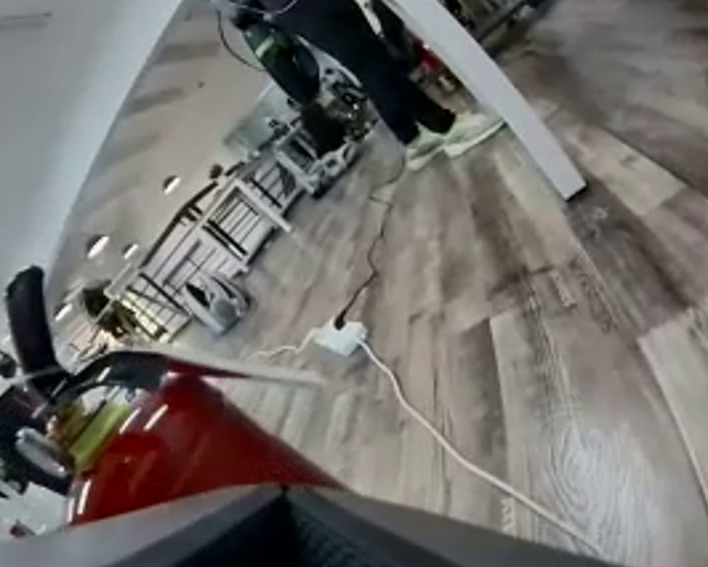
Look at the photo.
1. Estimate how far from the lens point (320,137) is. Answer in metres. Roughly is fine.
It's 4.36 metres away.
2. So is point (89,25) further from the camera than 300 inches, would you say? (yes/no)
no
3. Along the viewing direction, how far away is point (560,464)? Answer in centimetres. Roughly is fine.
Maybe 43 centimetres.
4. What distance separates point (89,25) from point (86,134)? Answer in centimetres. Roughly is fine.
Looks like 122 centimetres.
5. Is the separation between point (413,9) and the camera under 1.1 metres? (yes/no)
yes
